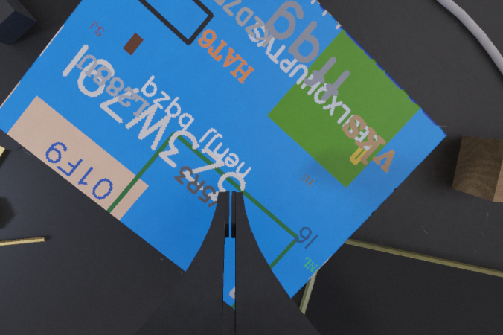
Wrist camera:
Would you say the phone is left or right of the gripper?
Right.
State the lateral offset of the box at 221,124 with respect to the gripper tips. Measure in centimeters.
Left: 0.4 centimeters.
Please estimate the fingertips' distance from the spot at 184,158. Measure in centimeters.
3.2 centimeters.
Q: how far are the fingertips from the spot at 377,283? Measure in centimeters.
15.1 centimeters.
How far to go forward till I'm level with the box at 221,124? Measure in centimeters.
3.5 centimeters.
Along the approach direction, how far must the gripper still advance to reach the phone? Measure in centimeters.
0.8 centimeters.
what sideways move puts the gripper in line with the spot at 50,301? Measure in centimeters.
Left: 11.9 centimeters.
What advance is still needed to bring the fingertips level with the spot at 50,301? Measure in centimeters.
0.5 centimeters.
